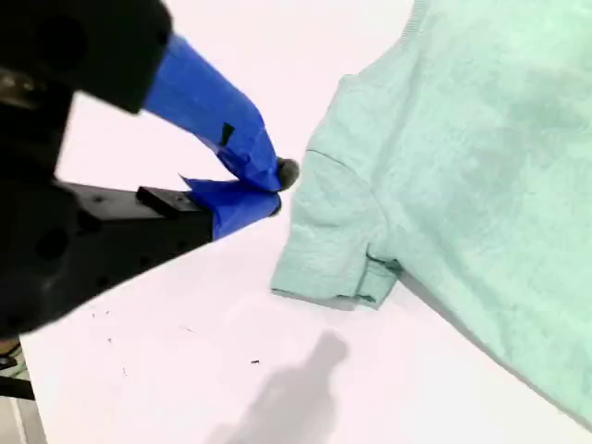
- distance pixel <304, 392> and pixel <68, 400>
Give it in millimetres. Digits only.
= 182
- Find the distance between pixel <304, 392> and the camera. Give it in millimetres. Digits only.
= 183
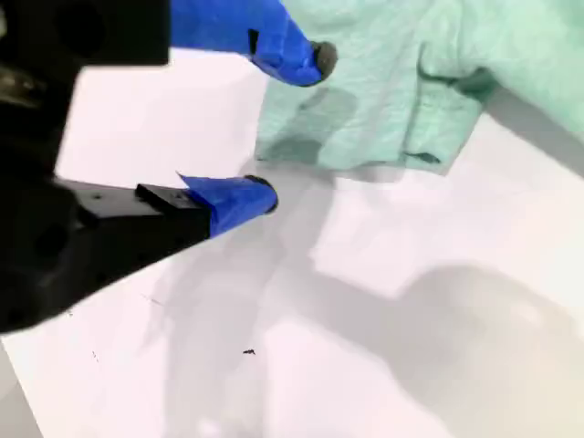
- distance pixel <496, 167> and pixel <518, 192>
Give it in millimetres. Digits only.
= 9
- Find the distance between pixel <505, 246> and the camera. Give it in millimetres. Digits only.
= 94
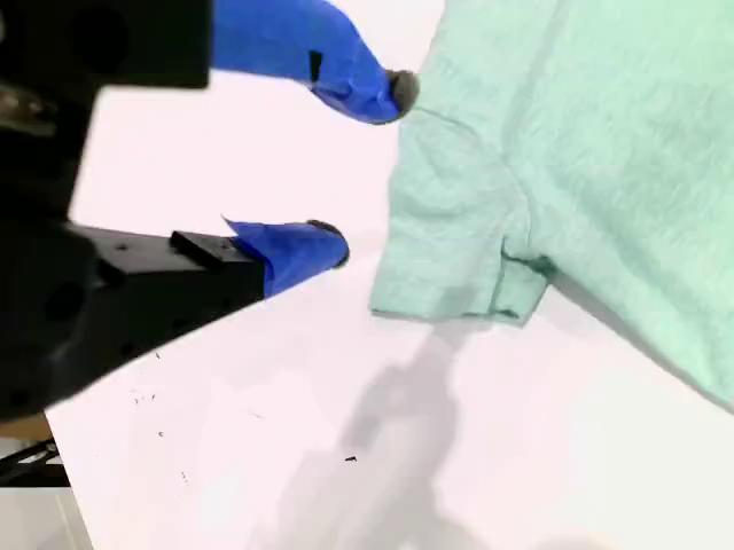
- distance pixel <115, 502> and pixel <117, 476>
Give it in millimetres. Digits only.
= 13
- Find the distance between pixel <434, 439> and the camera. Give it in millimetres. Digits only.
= 166
